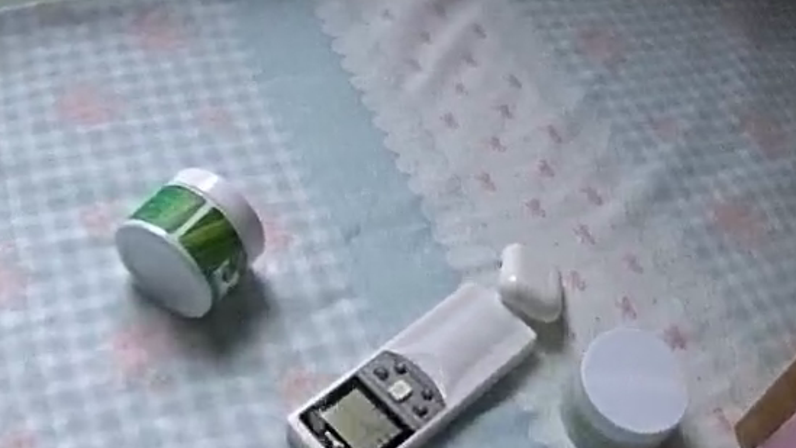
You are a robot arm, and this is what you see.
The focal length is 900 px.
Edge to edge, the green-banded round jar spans 8 cm.
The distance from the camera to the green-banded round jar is 48 cm.
